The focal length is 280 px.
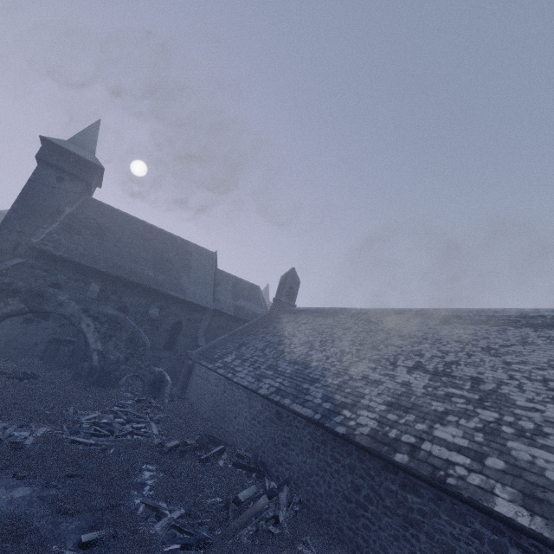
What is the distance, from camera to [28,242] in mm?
17812

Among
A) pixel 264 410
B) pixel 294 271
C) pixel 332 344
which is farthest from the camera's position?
pixel 294 271

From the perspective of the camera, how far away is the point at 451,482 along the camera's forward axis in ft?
19.8

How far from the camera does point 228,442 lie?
506 inches

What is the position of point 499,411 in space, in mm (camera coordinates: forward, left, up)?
(7363, -5902, -3578)

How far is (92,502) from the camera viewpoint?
21.2ft

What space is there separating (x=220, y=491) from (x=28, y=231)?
2245 cm

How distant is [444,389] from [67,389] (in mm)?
16164

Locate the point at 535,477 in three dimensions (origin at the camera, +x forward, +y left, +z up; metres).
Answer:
(5.59, -5.21, -4.04)

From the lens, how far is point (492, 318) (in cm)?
1196

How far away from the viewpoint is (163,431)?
1248 centimetres

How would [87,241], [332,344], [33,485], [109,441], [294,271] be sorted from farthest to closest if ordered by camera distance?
[294,271] > [87,241] > [332,344] > [109,441] > [33,485]

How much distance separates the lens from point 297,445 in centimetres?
1002

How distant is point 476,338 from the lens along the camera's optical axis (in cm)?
1104

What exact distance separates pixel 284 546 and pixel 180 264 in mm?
22384

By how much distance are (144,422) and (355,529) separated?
32.8 feet

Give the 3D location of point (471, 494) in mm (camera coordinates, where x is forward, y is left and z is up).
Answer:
(5684, -3987, -4467)

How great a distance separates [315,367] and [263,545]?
7224 mm

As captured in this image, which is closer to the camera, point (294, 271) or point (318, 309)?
point (318, 309)

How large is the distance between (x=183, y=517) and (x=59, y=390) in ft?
33.3

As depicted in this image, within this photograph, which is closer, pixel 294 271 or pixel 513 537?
pixel 513 537

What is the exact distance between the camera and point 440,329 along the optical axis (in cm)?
1264

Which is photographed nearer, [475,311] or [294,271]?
[475,311]
